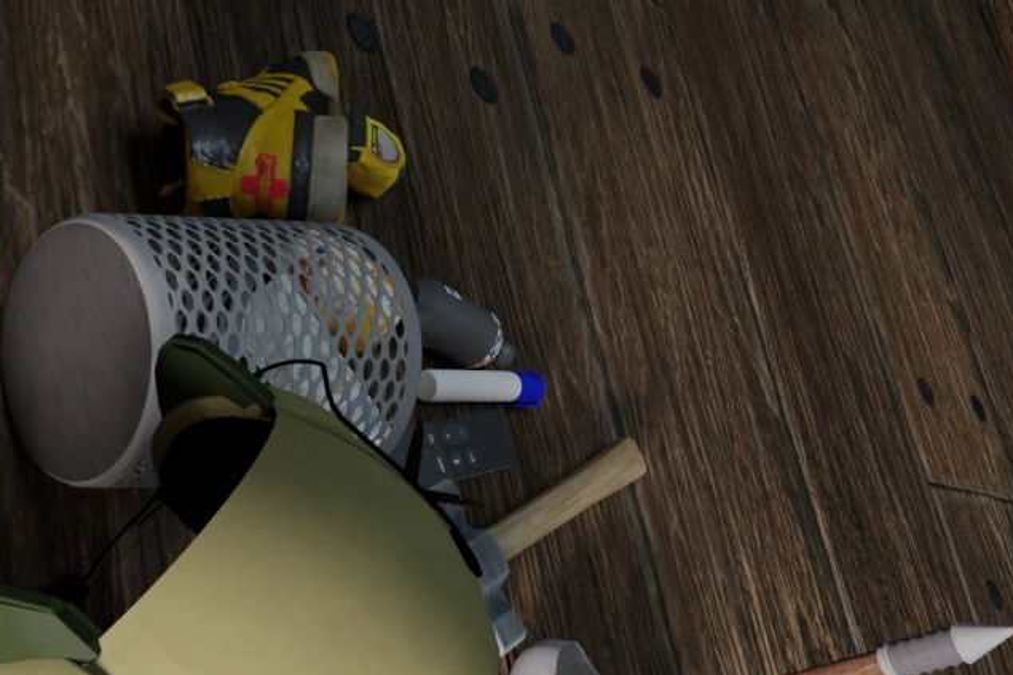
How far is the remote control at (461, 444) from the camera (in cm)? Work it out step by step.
Edge pixels: (407, 469), (510, 437)
True span parallel to the image plane ≈ 7.7 cm
Span in pixels = √((510 − 407)² + (469 − 437)²) = 108 px
Focal length ≈ 1460 px
Distance = focal length × true span / span in pixels = 1460 × 7.7 / 108 = 104.1 cm
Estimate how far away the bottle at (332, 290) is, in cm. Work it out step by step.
Edge pixels: (346, 227), (347, 359)
True span parallel to the image plane ≈ 8.8 cm
Span in pixels = √((347 − 346)² + (359 − 227)²) = 132 px
Distance = focal length × true span / span in pixels = 1460 × 8.8 / 132 = 97.3 cm
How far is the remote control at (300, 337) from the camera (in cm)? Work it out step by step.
Edge pixels: (248, 301), (389, 438)
True span parallel to the image plane ≈ 12.8 cm
Span in pixels = √((389 − 248)² + (438 − 301)²) = 197 px
Distance = focal length × true span / span in pixels = 1460 × 12.8 / 197 = 94.9 cm
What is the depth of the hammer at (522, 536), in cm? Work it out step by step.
Edge pixels: (467, 543), (647, 465)
True span parallel to the image plane ≈ 14.4 cm
Span in pixels = √((647 − 467)² + (543 − 465)²) = 196 px
Distance = focal length × true span / span in pixels = 1460 × 14.4 / 196 = 107.3 cm
